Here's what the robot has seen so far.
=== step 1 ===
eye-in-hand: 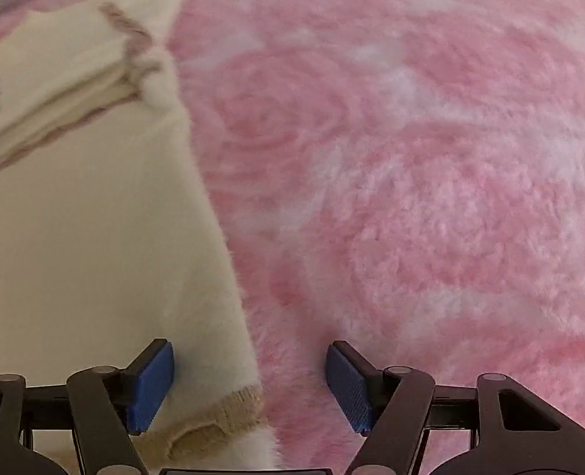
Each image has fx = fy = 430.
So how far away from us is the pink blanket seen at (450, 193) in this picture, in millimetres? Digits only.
190
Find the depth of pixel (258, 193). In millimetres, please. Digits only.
211
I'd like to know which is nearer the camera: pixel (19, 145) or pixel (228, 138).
pixel (228, 138)
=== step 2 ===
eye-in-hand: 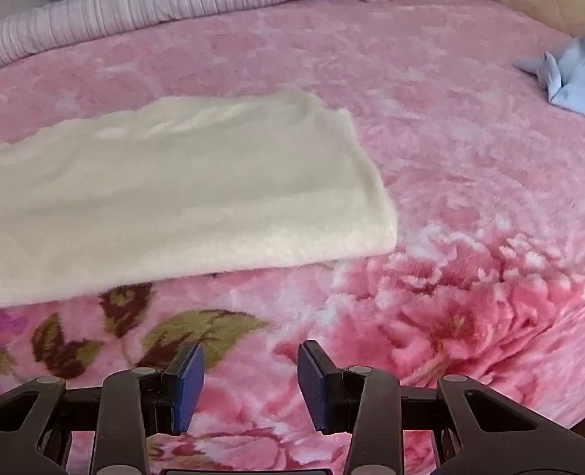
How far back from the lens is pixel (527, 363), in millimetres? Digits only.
313
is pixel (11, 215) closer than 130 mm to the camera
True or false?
False.
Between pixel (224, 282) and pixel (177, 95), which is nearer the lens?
pixel (224, 282)
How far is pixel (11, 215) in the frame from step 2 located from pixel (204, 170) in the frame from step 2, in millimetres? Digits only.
181
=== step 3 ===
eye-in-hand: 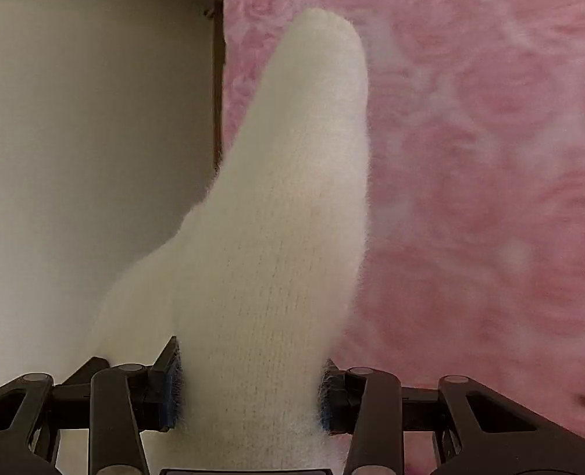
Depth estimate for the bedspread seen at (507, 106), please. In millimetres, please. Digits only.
326
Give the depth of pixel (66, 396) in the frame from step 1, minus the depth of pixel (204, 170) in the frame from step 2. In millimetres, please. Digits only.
-286
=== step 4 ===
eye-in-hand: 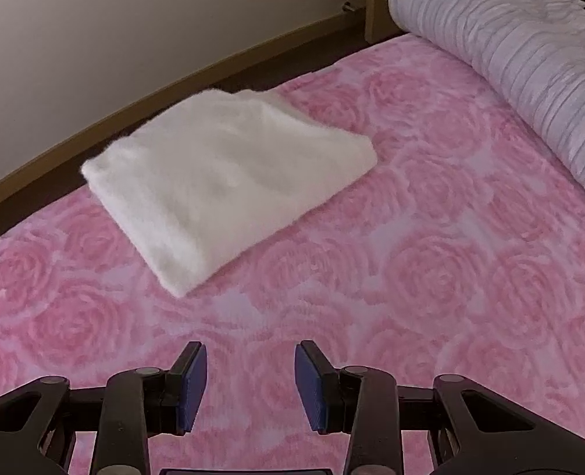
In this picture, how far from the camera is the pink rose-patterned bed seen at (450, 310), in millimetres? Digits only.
445
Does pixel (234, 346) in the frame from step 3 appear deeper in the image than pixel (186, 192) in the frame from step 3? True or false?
False.
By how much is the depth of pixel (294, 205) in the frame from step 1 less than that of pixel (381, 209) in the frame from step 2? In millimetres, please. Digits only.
102
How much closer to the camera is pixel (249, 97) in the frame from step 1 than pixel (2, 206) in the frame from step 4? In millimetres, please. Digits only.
1108
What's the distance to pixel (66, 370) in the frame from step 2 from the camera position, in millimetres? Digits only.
249
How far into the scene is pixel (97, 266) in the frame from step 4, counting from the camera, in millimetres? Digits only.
471
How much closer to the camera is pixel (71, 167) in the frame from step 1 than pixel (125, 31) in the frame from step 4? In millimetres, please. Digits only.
1019
